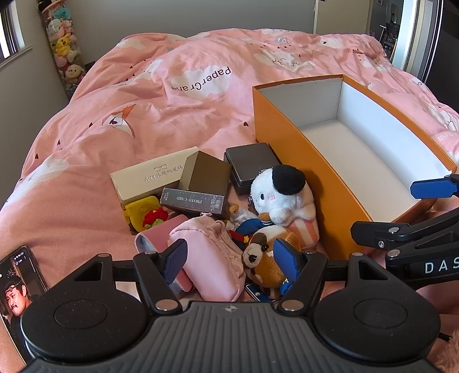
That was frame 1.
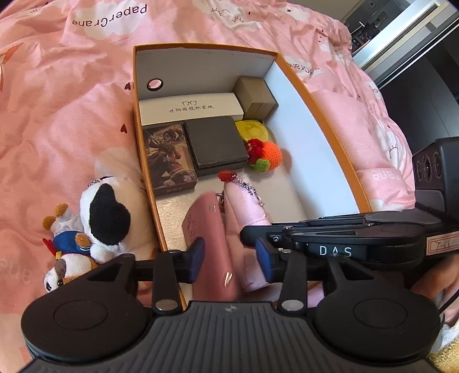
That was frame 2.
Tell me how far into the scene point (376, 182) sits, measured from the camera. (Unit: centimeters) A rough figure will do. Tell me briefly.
Approximately 28 centimeters.
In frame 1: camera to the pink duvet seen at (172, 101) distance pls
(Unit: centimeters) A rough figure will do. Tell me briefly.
The camera is 49 centimeters from the pink duvet seen at (172, 101).
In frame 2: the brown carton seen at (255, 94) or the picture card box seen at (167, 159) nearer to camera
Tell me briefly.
The picture card box is closer to the camera.
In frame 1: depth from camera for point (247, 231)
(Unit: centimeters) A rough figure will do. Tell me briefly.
The depth is 25 centimeters.
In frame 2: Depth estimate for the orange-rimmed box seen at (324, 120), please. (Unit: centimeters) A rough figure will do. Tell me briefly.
Approximately 25 centimeters.
